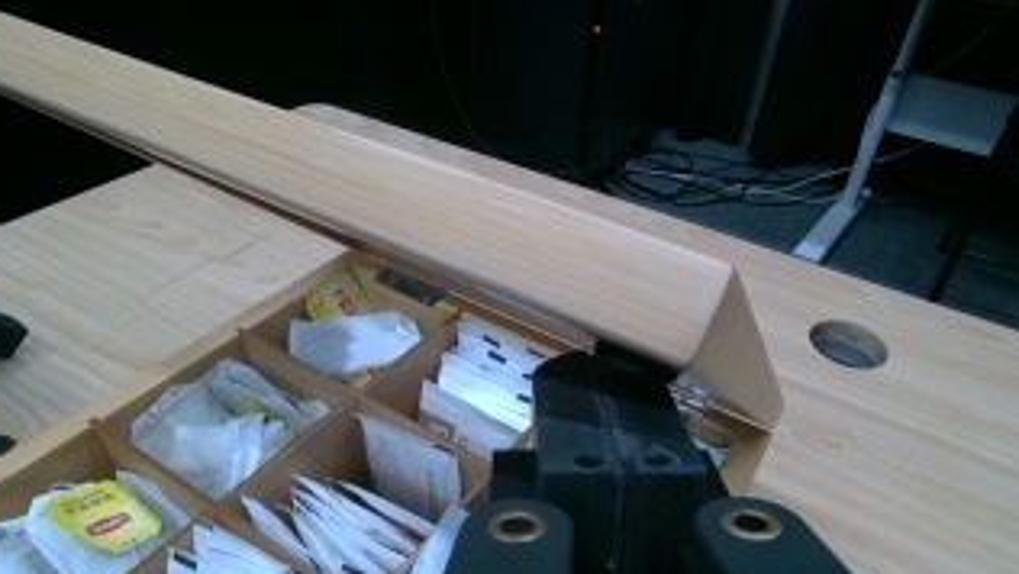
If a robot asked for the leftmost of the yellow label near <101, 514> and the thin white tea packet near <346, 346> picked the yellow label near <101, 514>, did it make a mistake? no
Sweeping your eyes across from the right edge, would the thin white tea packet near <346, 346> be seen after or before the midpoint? after
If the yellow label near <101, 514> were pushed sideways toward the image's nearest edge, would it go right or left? left
